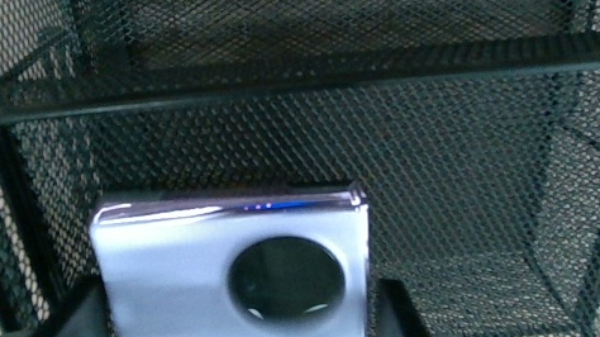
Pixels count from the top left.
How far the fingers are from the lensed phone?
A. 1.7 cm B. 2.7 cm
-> B
